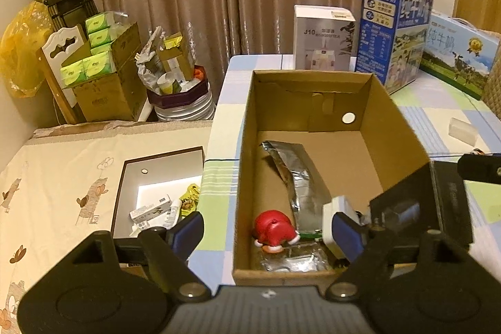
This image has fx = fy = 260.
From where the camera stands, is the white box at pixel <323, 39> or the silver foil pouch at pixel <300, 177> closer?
The nearer one is the silver foil pouch.
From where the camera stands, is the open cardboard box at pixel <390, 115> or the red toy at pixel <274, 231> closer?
The nearer one is the red toy.
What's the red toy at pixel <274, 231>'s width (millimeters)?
Approximately 46mm.
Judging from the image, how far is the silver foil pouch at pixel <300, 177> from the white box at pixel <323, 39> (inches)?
I'd say 14.1in.
